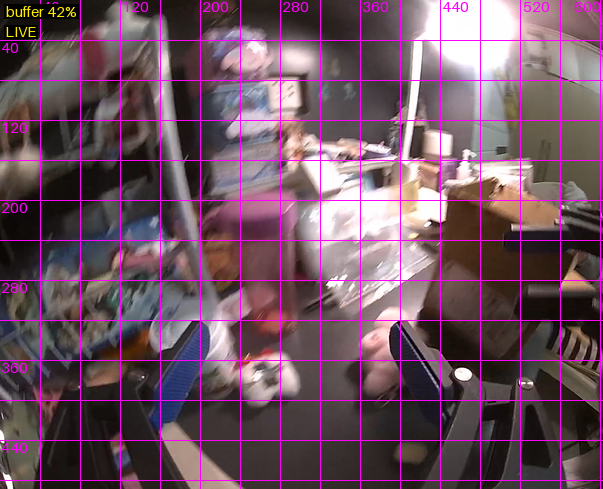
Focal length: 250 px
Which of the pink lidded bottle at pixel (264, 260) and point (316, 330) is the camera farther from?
Point (316, 330)

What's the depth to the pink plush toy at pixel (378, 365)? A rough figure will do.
22cm

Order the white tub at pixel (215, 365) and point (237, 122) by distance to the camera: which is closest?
The white tub at pixel (215, 365)

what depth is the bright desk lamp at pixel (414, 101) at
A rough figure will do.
45cm

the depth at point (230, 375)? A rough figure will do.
22cm

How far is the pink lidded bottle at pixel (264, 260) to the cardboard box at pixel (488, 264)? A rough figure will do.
23cm

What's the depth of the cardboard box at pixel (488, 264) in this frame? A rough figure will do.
20cm

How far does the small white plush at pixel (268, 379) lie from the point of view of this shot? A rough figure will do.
22cm

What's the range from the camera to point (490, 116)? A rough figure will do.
99cm

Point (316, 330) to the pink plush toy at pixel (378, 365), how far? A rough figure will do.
10cm

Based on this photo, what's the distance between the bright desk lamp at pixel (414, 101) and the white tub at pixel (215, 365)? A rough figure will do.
60cm

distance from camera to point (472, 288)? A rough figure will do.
23cm

